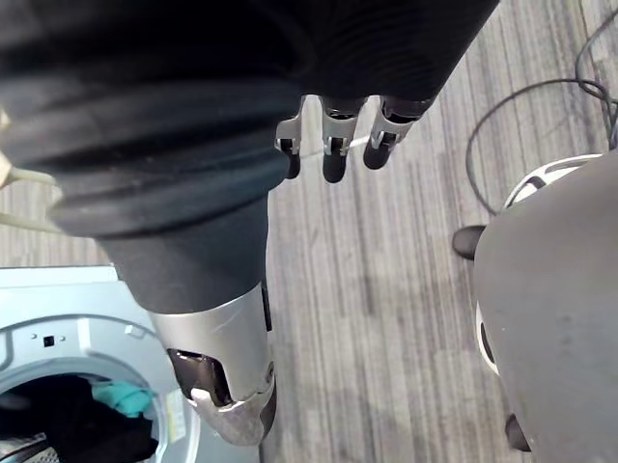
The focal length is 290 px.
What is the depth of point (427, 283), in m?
0.61
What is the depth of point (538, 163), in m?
0.52
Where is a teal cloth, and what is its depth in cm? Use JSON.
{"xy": [121, 395], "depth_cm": 51.5}
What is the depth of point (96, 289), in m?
0.51
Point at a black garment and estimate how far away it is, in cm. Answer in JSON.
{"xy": [87, 431], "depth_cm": 49.2}
